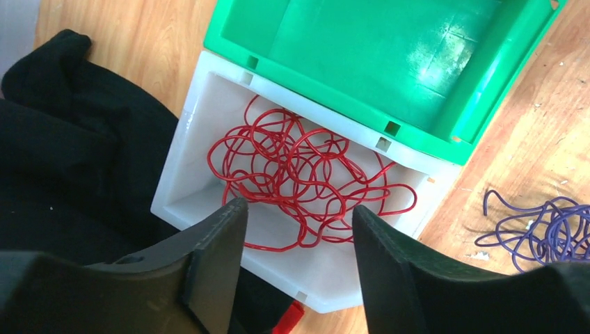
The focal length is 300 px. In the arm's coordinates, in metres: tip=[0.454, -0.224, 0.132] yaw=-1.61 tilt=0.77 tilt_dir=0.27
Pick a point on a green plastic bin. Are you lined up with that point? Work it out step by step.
Green plastic bin: pixel (410, 65)
Spot straight below the gripper: (337, 174)
Offset right in the picture ≈ 0.053 m
Offset up in the picture ≈ 0.085 m
Picture right, in the arm's axes = (cos(yaw), sin(yaw)) = (cos(-1.61), sin(-1.61)) = (-0.039, -0.999)
Picture up, in the arm's axes = (-sin(yaw), cos(yaw)) = (0.999, -0.039)
Move = offset right * picture right + offset up * picture up = 0.053 * (-0.039, -0.999) + 0.085 * (0.999, -0.039) = (0.083, -0.056) m
Goal = tip + move = (0.454, -0.224) + (0.083, -0.056) = (0.537, -0.280) m
Distance to move = sqrt(0.083^2 + (-0.056)^2) = 0.100 m
Lined up (within 0.02 m)? 0.100 >= 0.02, so no
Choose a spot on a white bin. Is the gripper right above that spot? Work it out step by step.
White bin: pixel (312, 273)
Spot straight below the gripper: (337, 174)
Offset right in the picture ≈ -0.006 m
Offset up in the picture ≈ -0.064 m
Picture right, in the arm's axes = (cos(yaw), sin(yaw)) = (cos(-1.61), sin(-1.61)) = (-0.039, -0.999)
Picture up, in the arm's axes = (-sin(yaw), cos(yaw)) = (0.999, -0.039)
Move = offset right * picture right + offset up * picture up = -0.006 * (-0.039, -0.999) + (-0.064) * (0.999, -0.039) = (-0.064, 0.008) m
Goal = tip + move = (0.454, -0.224) + (-0.064, 0.008) = (0.390, -0.216) m
Distance to move = sqrt((-0.064)^2 + 0.008^2) = 0.064 m
Lined up (within 0.02 m)? 0.064 >= 0.02, so no
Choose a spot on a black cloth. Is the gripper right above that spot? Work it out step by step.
Black cloth: pixel (89, 110)
Spot straight below the gripper: (337, 174)
Offset right in the picture ≈ -0.235 m
Offset up in the picture ≈ 0.051 m
Picture right, in the arm's axes = (cos(yaw), sin(yaw)) = (cos(-1.61), sin(-1.61)) = (-0.039, -0.999)
Picture up, in the arm's axes = (-sin(yaw), cos(yaw)) = (0.999, -0.039)
Move = offset right * picture right + offset up * picture up = -0.235 * (-0.039, -0.999) + 0.051 * (0.999, -0.039) = (0.060, 0.233) m
Goal = tip + move = (0.454, -0.224) + (0.060, 0.233) = (0.514, 0.009) m
Distance to move = sqrt(0.060^2 + 0.233^2) = 0.241 m
Lined up (within 0.02 m)? 0.241 >= 0.02, so no
